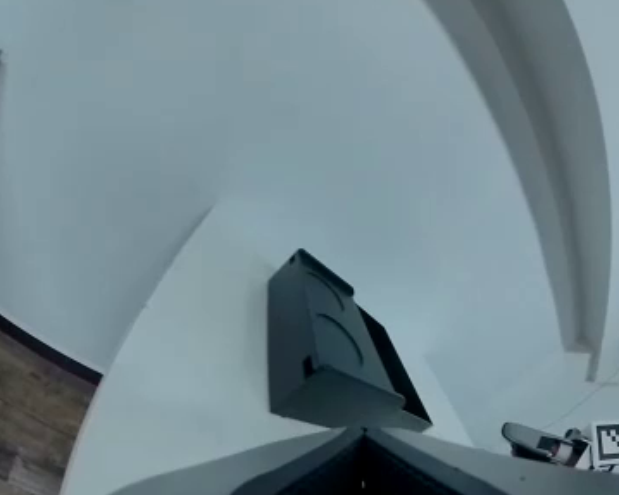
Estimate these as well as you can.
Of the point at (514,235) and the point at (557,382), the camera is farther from the point at (557,382).
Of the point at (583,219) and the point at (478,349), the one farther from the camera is the point at (478,349).
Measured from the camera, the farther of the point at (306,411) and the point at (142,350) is the point at (306,411).
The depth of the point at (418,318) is 67.2 centimeters.
